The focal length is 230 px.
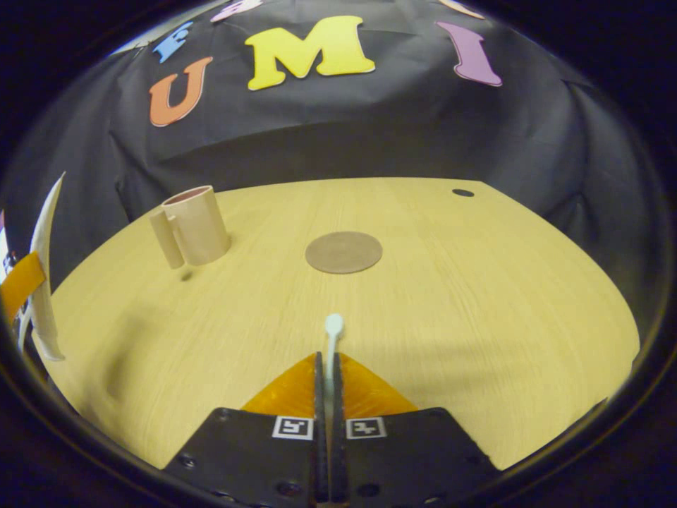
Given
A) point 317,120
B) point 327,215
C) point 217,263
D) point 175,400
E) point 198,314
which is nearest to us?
point 175,400

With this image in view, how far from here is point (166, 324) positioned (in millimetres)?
168

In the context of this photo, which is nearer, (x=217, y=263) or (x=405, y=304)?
(x=405, y=304)

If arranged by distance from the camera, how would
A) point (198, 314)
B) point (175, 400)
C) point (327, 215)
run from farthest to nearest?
1. point (327, 215)
2. point (198, 314)
3. point (175, 400)

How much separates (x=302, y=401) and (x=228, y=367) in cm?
8.2

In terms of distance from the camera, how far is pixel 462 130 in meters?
0.456

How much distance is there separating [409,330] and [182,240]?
27.5cm

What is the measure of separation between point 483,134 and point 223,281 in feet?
2.311

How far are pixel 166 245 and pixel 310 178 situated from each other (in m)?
0.495

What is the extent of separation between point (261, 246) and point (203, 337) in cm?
16.7

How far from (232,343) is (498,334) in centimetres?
22.1

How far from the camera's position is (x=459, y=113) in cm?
42.2

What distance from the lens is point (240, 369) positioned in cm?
13.4

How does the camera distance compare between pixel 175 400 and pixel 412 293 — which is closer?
pixel 175 400

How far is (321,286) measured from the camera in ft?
0.710

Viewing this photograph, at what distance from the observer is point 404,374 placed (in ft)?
0.420

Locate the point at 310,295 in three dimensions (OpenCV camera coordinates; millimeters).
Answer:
(-26, 43, 205)

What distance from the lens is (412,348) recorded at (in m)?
0.146

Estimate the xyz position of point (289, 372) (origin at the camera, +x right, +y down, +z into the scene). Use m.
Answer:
(-0.028, 0.079, 0.115)

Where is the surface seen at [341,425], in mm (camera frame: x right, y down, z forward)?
(2, 77, 65)

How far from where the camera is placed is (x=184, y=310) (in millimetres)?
188

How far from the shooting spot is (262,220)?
38.0cm

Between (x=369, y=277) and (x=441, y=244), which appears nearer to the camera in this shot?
(x=369, y=277)
